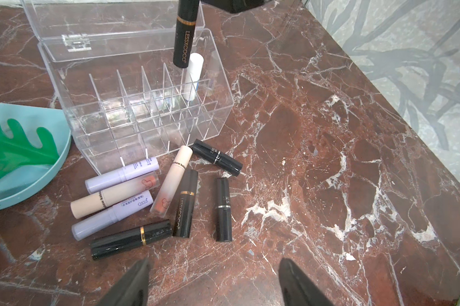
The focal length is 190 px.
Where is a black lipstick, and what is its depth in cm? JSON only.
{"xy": [184, 30], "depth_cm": 19.4}
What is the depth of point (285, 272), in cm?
8.7
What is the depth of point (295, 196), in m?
0.291
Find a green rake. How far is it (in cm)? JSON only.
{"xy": [15, 149], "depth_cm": 20.2}
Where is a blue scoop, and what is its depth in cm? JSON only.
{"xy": [30, 186], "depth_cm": 18.1}
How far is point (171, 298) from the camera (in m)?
0.198
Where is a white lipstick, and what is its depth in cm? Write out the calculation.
Position in the image: (192, 77)
Edges: (187, 100), (197, 53)
Span in pixels = √((197 - 187)² + (100 - 53)²) = 48 px
True span ≈ 7.0 cm
Distance = focal length × true span / span in pixels = 190 × 7.0 / 48 = 27.7 cm
